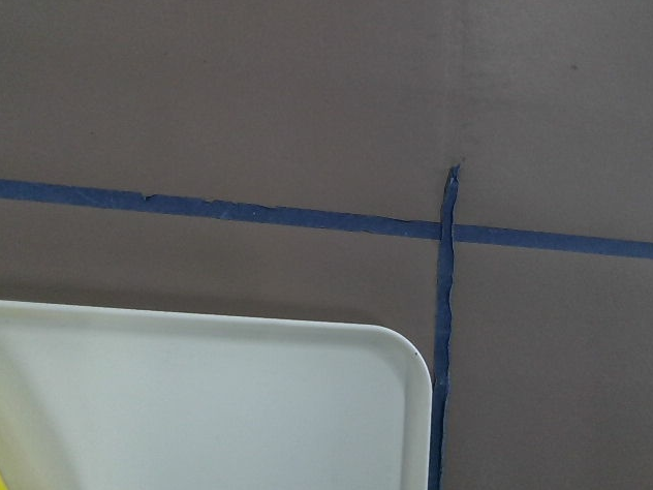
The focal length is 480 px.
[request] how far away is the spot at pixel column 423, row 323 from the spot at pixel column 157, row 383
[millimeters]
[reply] Roughly 144 mm
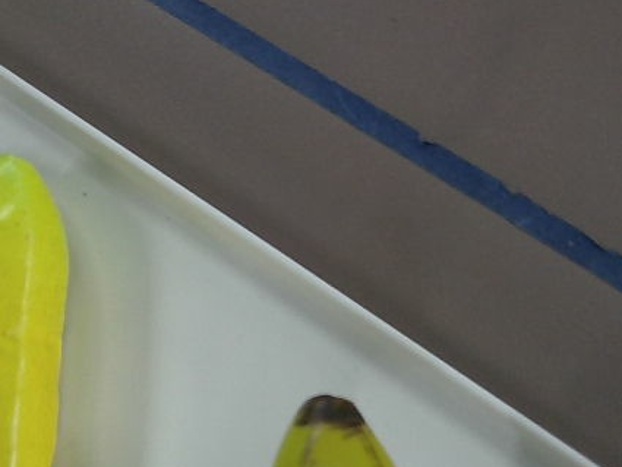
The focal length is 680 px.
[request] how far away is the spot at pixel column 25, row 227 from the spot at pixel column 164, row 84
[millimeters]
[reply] Roughly 72 mm
